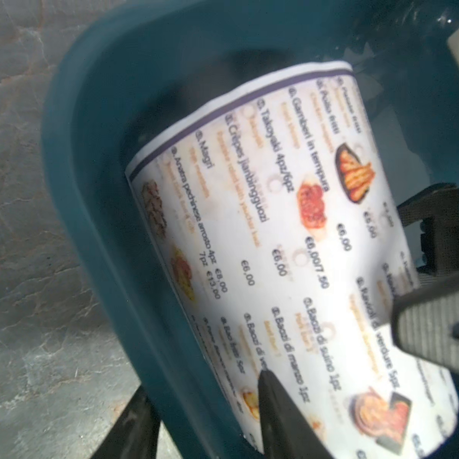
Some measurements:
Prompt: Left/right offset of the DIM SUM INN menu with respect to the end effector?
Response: Probably 0.018 metres to the right.

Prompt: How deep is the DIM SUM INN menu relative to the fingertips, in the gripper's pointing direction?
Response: The DIM SUM INN menu is 0.030 metres ahead.

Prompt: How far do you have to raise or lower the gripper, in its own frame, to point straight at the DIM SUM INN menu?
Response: The DIM SUM INN menu is 0.060 metres up.

